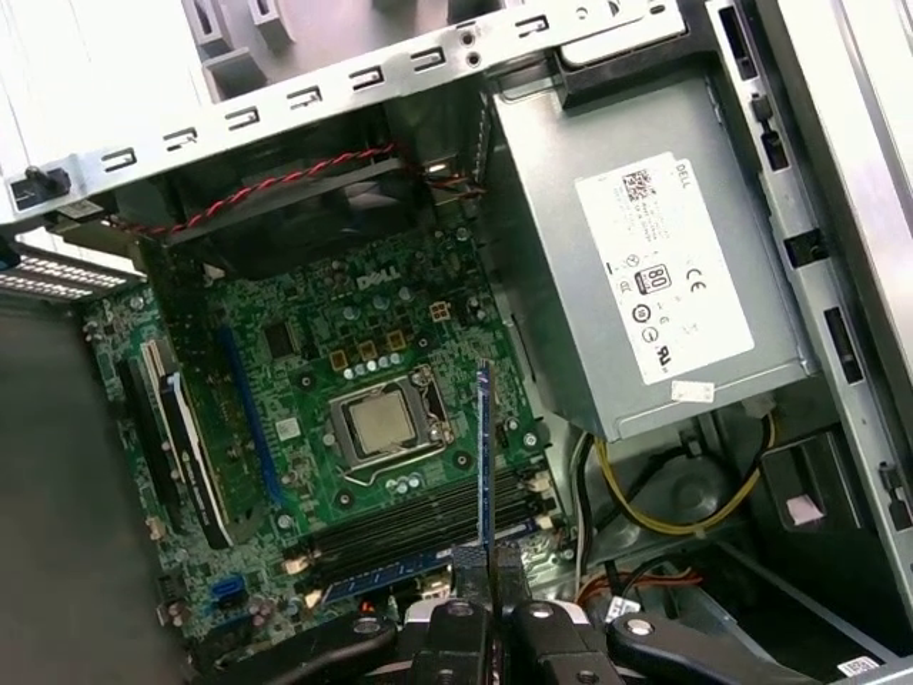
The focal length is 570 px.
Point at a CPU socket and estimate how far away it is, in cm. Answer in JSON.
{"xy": [391, 424], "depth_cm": 33.8}
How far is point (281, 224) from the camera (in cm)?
23.4
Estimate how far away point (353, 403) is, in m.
0.338
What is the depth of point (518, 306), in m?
0.325
